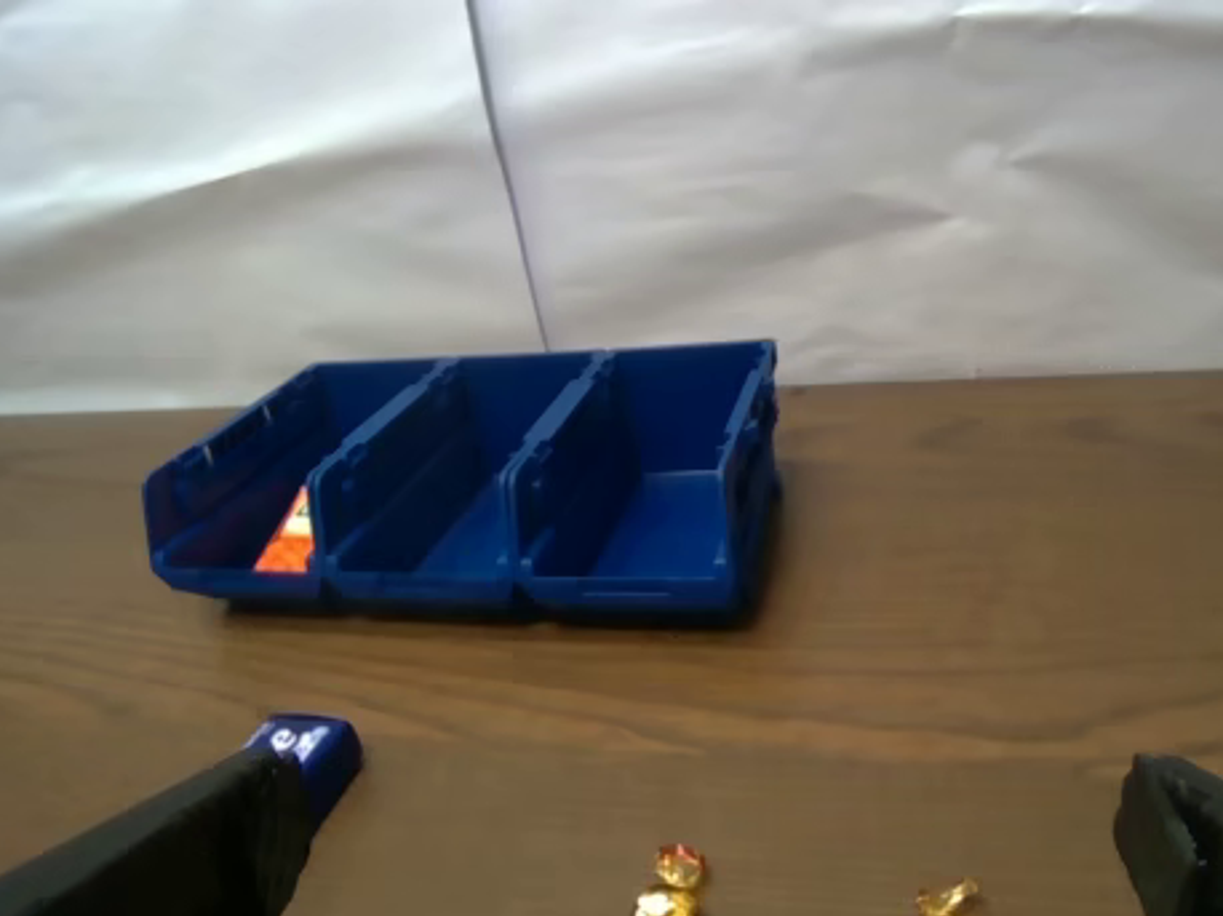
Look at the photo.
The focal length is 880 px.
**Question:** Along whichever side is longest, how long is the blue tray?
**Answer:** 310 mm.

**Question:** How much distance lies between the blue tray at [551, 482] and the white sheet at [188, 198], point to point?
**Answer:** 440 mm.

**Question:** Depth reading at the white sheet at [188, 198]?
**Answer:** 634 mm.

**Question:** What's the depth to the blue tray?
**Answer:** 404 mm.

